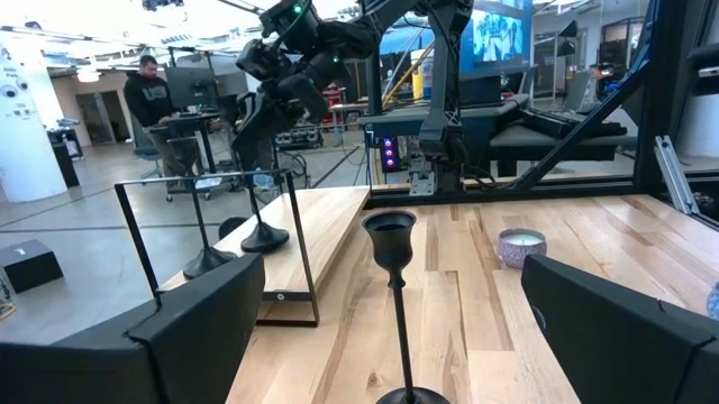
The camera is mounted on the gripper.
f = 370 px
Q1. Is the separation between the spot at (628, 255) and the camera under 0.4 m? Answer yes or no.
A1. no

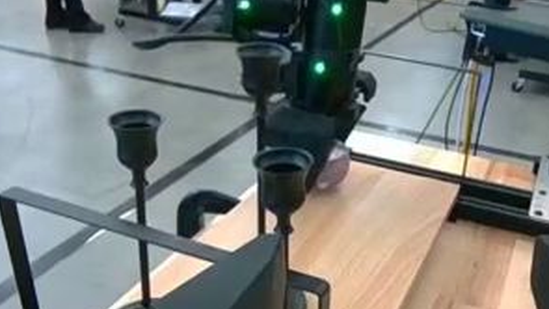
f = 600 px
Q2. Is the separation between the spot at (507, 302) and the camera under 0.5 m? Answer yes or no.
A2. no

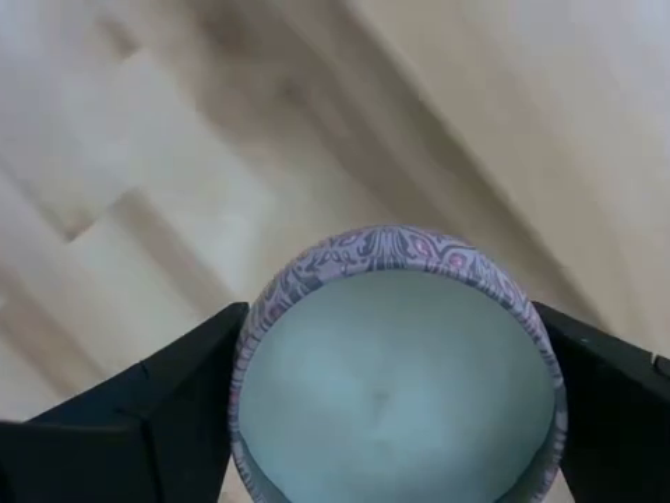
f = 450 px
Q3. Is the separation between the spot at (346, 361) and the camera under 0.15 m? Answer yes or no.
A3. yes

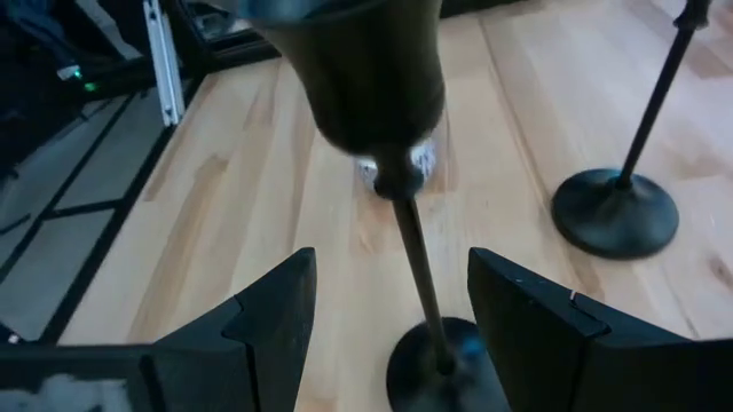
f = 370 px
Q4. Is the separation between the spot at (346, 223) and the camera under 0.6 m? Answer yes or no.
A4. yes

